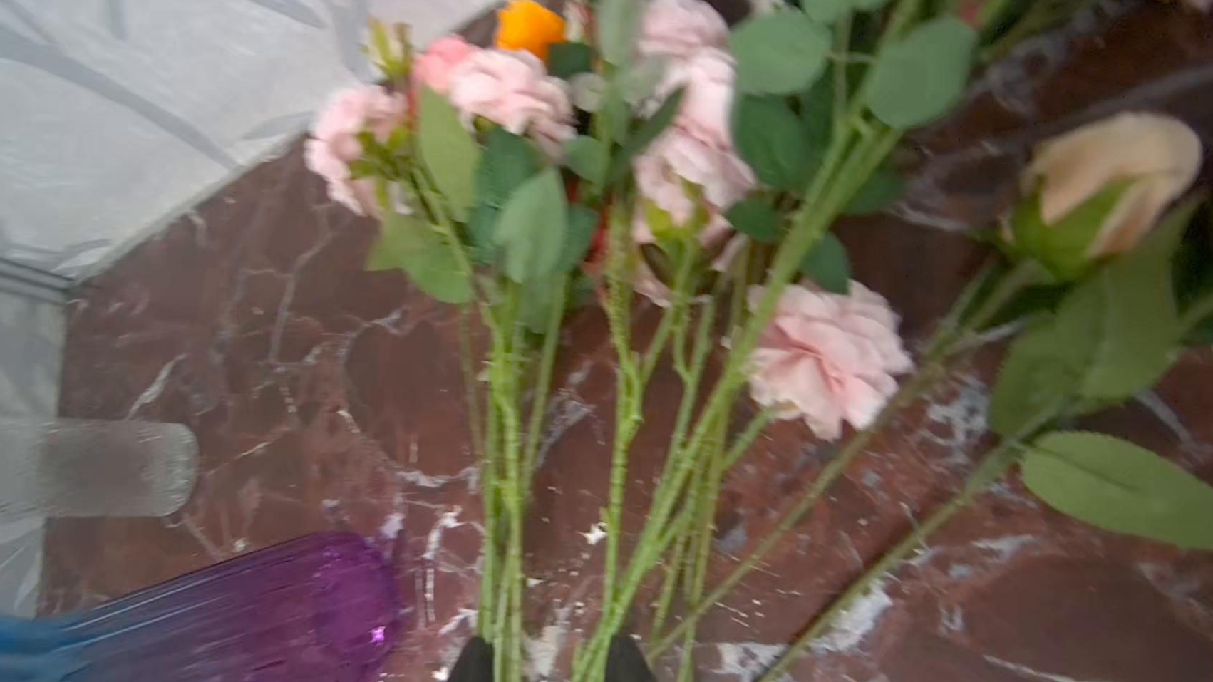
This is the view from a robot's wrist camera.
1. Plotting raw top-origin pixel (x, y) centers on a standard y-up chart, which point sits nearer the chart's top, the frilly pink bloom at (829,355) or the pink flower at (506,90)?
The frilly pink bloom
2. Suppose the pink flower at (506,90) gets carried past the frilly pink bloom to its far side. Would it go right or left across the image?
Right
3. Which side of the frame, right or left, would you cut away to lose the pink flower at (506,90) while keeping the frilly pink bloom?
Left
